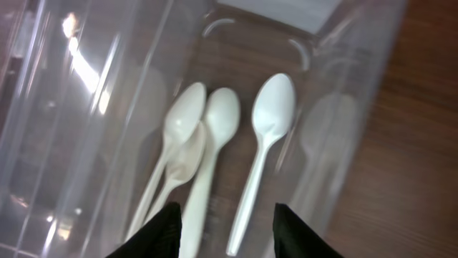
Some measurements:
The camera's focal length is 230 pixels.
(1) Is the white spoon at pixel (273, 117) positioned to the left or right of the gripper in this frame?
Solution: Looks like right.
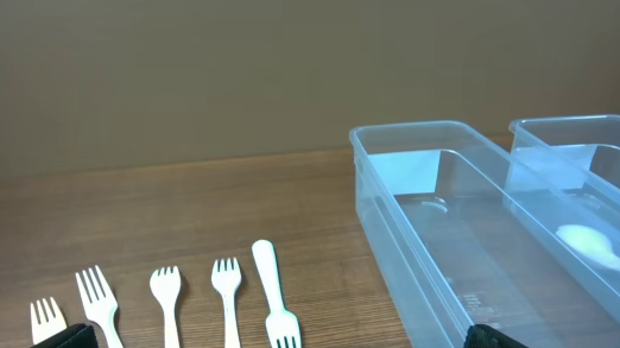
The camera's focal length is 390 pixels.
(2) Is the white fork at pixel (99, 301) positioned to the left or right of the gripper in this frame?
Solution: Looks like left.
